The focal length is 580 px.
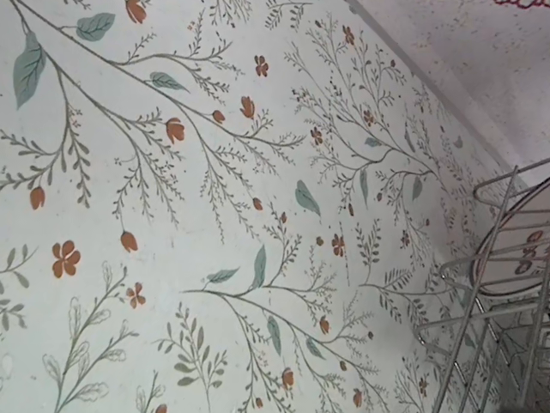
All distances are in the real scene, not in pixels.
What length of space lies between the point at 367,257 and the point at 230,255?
16.0 centimetres

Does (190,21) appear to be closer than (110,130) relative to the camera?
No

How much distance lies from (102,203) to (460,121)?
1.683 feet

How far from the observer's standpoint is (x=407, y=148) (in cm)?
58.4

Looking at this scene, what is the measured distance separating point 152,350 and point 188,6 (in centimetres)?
20.7

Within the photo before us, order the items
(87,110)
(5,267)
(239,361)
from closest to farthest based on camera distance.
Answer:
(5,267)
(87,110)
(239,361)

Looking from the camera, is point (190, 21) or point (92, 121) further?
point (190, 21)

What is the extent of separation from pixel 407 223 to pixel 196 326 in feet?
0.900

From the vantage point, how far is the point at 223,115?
0.386 meters

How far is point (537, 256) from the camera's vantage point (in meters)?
0.556

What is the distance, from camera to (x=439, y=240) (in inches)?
23.35

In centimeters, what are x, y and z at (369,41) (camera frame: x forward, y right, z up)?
(56.5, 9.0, 15.6)

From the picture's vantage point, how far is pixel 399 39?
0.643 m

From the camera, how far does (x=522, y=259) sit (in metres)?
0.571

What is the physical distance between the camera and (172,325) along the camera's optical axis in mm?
326

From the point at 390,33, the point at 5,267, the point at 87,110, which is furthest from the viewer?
the point at 390,33

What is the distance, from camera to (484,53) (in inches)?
26.68

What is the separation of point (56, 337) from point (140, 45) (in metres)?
0.163

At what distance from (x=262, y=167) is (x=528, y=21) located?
393 millimetres

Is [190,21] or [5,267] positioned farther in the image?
[190,21]

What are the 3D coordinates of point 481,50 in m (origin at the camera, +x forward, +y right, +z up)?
(0.674, 0.235, 0.173)

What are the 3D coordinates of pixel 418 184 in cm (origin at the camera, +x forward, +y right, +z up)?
(58.3, 13.6, 2.5)

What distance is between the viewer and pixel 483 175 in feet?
2.341
